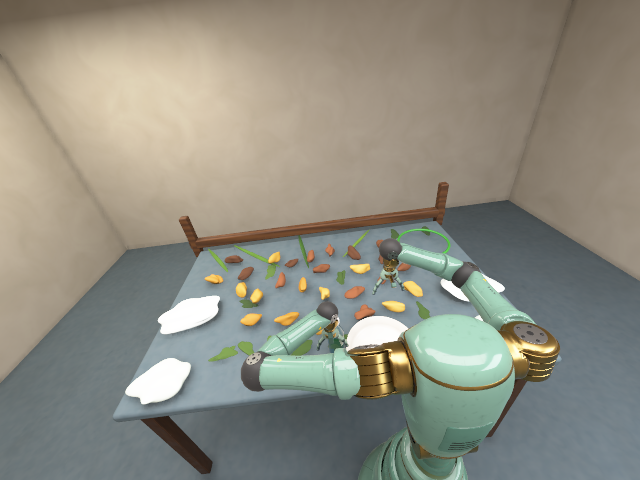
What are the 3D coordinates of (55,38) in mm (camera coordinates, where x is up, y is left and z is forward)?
(1704, 2236, 2180)

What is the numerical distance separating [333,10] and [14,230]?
325.7 cm

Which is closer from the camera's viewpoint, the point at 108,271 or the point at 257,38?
the point at 257,38

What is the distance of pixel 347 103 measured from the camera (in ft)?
8.549

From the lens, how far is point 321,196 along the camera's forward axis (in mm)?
3142

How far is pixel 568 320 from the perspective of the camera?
184.4 cm

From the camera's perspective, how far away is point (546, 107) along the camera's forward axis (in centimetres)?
265.8

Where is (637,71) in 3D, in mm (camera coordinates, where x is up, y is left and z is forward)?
(1247, -2350, 1908)

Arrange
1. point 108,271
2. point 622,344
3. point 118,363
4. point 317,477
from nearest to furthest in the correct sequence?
point 317,477
point 622,344
point 118,363
point 108,271

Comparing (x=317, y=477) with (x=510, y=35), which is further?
(x=510, y=35)

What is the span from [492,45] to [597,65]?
2.740 ft

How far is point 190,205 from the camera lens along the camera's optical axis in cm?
308.6

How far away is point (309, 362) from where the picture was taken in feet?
1.866

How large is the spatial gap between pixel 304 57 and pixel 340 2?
49.6 centimetres

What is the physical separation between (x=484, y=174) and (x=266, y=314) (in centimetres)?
317.7

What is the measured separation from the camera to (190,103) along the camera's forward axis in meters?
2.509

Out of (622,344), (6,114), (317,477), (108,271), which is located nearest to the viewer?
(317,477)

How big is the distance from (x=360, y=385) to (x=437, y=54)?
2.984 metres

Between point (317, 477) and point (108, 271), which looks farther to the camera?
point (108, 271)

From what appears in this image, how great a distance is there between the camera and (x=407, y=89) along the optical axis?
257.5 cm

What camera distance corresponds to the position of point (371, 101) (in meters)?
2.611

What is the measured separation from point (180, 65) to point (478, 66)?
2816 mm

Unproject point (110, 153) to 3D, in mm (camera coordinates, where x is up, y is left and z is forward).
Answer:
(908, 2199, 2706)
